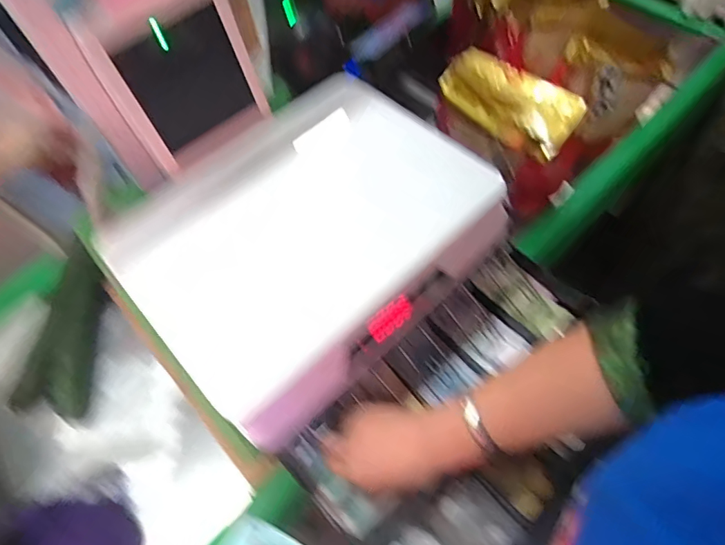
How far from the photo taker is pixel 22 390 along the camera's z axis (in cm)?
62.0

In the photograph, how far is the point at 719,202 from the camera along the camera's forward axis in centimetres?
90.3

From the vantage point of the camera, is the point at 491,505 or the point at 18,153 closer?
the point at 491,505

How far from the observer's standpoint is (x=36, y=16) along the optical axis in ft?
1.346

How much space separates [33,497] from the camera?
1.913 ft

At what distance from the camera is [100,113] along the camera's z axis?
485 millimetres

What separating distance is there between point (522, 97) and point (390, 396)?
43.0 cm

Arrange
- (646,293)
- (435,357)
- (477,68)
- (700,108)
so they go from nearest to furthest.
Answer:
1. (435,357)
2. (477,68)
3. (700,108)
4. (646,293)

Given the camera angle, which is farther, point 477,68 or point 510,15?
point 510,15

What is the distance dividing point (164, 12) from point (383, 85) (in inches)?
20.75

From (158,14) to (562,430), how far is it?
526mm

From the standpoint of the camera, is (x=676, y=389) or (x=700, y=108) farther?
(x=676, y=389)

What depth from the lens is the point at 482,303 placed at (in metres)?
0.587

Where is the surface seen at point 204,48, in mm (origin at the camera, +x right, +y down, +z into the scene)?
(-167, -236, 495)

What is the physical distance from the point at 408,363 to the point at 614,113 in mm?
594

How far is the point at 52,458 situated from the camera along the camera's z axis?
1.985 feet

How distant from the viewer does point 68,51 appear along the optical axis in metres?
0.433

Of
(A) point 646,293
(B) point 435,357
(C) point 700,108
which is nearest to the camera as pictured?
(B) point 435,357

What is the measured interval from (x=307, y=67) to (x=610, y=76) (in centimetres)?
49.0

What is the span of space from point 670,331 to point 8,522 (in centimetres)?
132.2

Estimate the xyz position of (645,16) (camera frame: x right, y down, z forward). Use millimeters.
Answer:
(607, -546, 987)

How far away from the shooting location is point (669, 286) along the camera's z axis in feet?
3.521

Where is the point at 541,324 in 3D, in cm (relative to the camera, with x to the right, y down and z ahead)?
(22.8, 6.6, 58.5)
